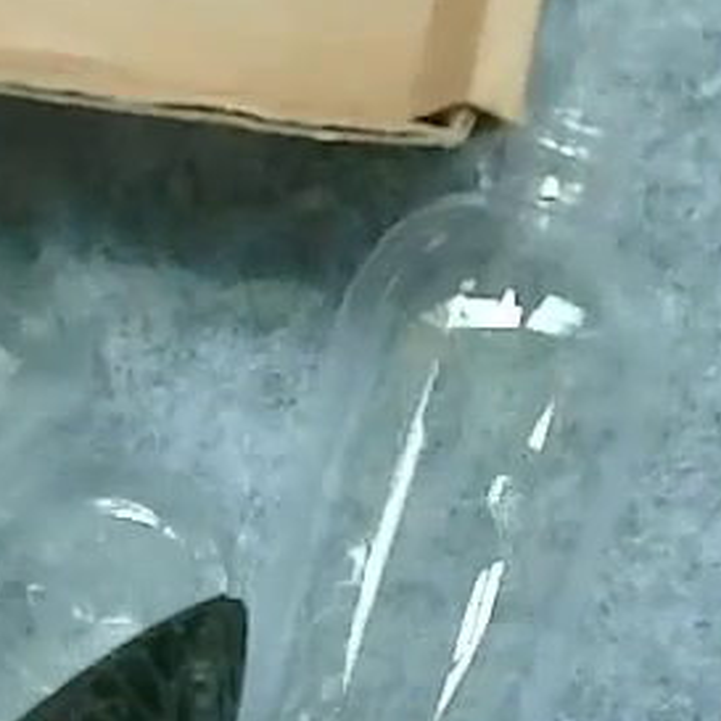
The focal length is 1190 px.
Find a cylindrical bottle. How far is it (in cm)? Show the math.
Position in the image: (489, 400)
Edge pixels: (285, 504), (577, 590)
Size in the image = √((577 - 285)² + (590 - 504)²) = 304 px
Real size ≈ 4.5 cm
Distance = focal length × real size / size in the image = 1190 × 4.5 / 304 = 17.6 cm
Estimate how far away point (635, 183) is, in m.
0.164
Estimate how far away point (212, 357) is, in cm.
17.1
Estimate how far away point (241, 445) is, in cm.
17.3
